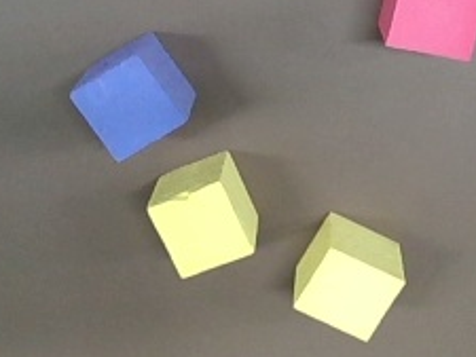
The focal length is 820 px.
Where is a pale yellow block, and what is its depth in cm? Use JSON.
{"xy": [202, 210], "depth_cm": 59.0}
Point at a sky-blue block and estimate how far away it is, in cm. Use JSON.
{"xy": [134, 96], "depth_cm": 56.0}
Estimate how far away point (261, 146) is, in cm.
63.8
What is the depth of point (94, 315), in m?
0.686
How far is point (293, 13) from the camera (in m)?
0.606
